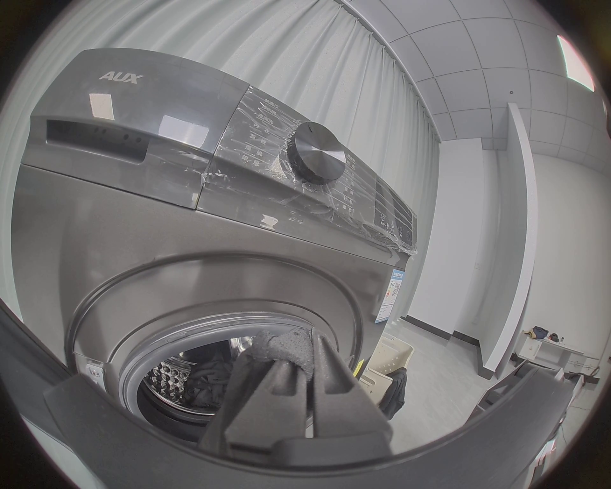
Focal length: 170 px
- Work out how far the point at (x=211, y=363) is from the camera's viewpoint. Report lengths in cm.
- 39.0 cm
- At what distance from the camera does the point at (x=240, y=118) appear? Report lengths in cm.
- 10.5 cm
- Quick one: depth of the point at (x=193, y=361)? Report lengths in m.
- 0.398 m
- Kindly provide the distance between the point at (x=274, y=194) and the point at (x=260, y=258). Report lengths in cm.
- 5.8 cm
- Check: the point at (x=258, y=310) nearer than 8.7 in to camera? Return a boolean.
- true
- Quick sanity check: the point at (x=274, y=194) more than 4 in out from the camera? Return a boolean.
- true
